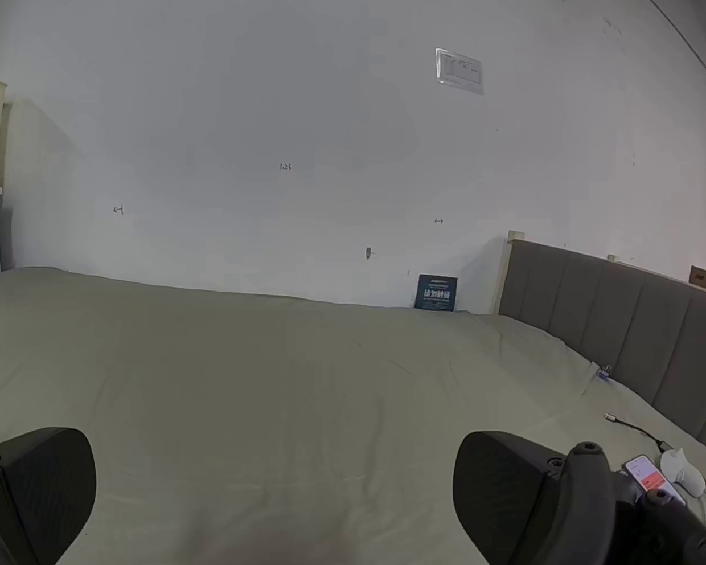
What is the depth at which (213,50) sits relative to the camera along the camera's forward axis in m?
0.92

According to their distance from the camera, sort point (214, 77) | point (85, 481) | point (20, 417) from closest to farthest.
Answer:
point (85, 481), point (20, 417), point (214, 77)

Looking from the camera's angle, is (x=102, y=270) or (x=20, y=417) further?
(x=102, y=270)

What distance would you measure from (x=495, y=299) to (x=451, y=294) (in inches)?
8.41

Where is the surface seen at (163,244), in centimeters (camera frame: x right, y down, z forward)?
(-69.5, -14.3, 104.8)

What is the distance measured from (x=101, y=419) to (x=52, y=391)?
0.390ft

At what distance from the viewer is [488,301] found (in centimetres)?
136.2

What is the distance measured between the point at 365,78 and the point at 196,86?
0.63m

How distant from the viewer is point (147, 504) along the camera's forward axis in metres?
0.24

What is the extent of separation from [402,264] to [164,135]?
1025 mm

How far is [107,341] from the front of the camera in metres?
0.54

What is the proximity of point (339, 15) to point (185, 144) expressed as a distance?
792 millimetres

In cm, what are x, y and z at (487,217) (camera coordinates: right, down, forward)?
(56.8, -26.1, 127.7)

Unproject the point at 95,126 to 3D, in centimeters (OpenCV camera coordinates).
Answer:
(-96.7, -62.5, 87.8)

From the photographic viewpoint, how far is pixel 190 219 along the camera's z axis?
3.448 feet

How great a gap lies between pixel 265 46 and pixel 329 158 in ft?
1.65

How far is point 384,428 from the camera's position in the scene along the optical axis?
1.578 ft

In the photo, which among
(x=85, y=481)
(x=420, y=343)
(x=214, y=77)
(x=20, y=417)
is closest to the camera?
(x=85, y=481)

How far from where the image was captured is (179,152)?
988 millimetres

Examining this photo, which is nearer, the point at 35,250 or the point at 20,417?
the point at 20,417

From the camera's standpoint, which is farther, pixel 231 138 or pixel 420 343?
pixel 231 138

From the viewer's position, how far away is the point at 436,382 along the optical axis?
64.8cm

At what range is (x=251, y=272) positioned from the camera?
3.740 feet
